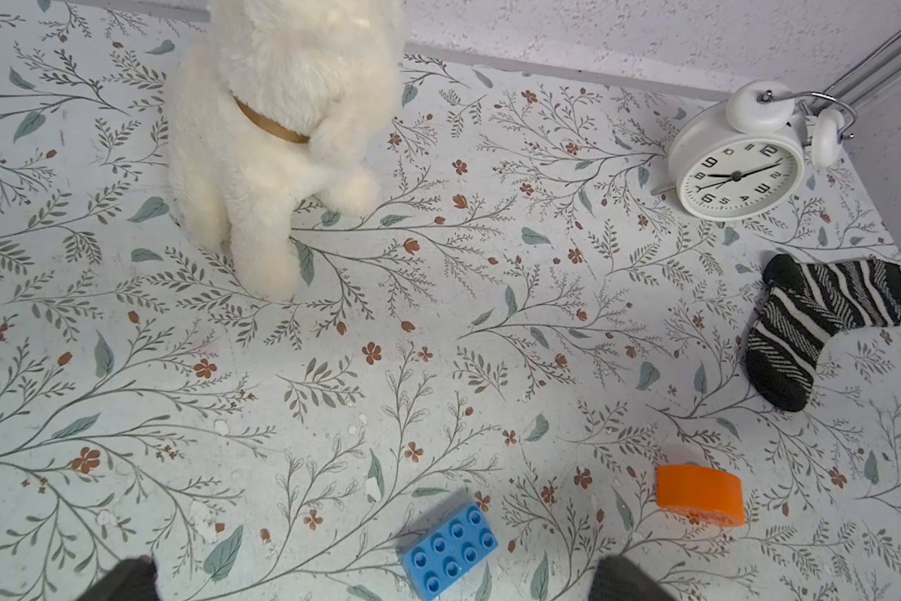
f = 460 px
Can I get the width of the light-blue brick at pixel column 450, row 550? 0.034 metres.
camera to the light-blue brick at pixel column 450, row 550 distance pls 0.317 metres.
distance from camera to the orange dome at pixel column 698, row 494? 0.367 metres.
what length is the light-blue brick at pixel column 450, row 550 0.065 metres.
